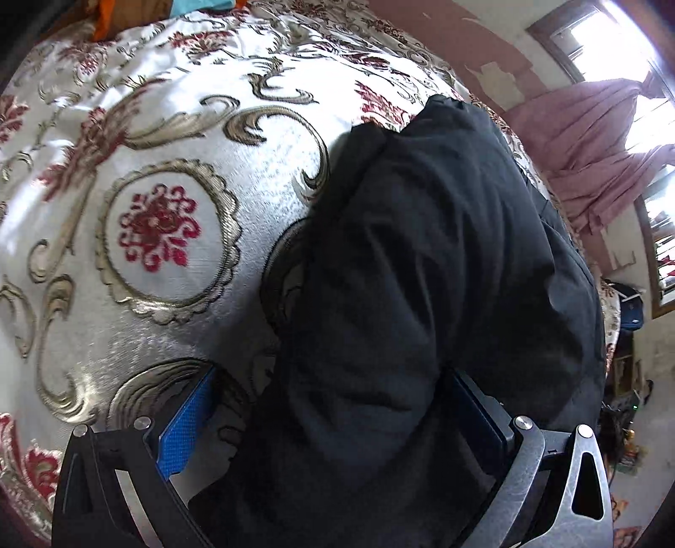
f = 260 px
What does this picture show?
It shows a robot gripper reaching over black fabric spread on a shiny, ornately patterned cover in a room with windows.

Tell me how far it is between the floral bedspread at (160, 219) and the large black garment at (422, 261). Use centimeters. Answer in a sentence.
The direct distance between the floral bedspread at (160, 219) and the large black garment at (422, 261) works out to 9.6 cm.

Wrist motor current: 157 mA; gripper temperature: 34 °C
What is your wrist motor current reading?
157 mA

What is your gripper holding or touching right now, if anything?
My jaws are open around part of the black fabric, and I can't tell whether they are touching it.

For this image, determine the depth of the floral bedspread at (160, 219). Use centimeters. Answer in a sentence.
The camera is separated from the floral bedspread at (160, 219) by 7.9 cm.

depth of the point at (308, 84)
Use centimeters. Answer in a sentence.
From the lens, the point at (308, 84) is about 13.4 cm away.

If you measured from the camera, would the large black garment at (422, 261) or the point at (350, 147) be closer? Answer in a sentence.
Between the large black garment at (422, 261) and the point at (350, 147), the one that comes first in depth is the large black garment at (422, 261).

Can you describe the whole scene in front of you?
A piece of black fabric, possibly a garment, lies on a shiny silver-white cover patterned with red flowers and gold scrolls. My two gripper jaws are open at the bottom of the view. In the background there are bright windows with a pink curtain, a wall with patchy paint and some clutter on the right.

